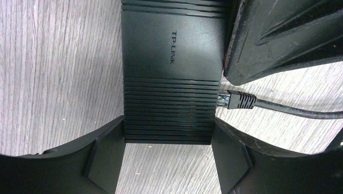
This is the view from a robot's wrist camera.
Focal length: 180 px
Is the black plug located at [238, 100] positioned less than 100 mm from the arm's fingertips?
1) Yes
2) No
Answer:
1) Yes
